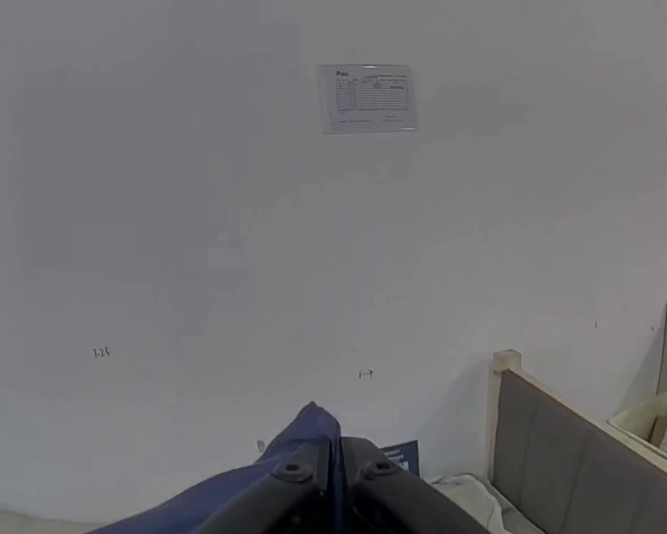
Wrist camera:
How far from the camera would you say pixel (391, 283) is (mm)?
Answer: I'd say 926 mm.
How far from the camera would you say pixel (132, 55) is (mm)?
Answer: I'd say 757 mm.
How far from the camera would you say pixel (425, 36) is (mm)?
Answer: I'd say 869 mm.
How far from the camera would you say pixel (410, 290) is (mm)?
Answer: I'd say 937 mm.
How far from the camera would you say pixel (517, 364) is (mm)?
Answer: I'd say 905 mm.
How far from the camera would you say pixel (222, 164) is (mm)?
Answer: I'd say 829 mm.
